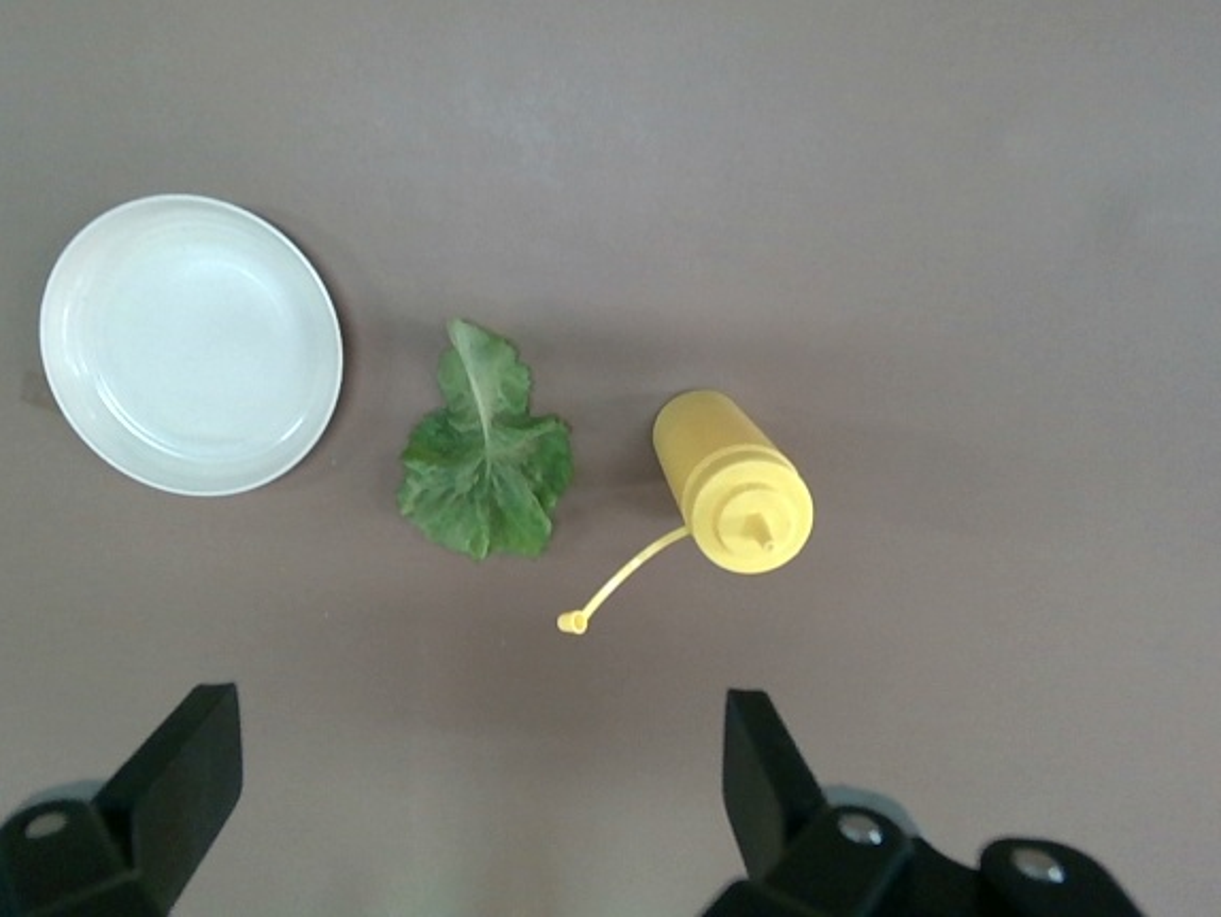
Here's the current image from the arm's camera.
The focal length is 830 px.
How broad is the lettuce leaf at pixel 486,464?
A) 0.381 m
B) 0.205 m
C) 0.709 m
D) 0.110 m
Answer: D)
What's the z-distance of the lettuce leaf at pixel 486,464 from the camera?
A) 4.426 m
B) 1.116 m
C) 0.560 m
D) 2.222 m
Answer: C)
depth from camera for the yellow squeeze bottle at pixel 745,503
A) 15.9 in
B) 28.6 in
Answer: A)
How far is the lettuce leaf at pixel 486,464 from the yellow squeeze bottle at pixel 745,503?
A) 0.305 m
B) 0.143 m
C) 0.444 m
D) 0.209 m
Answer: D)
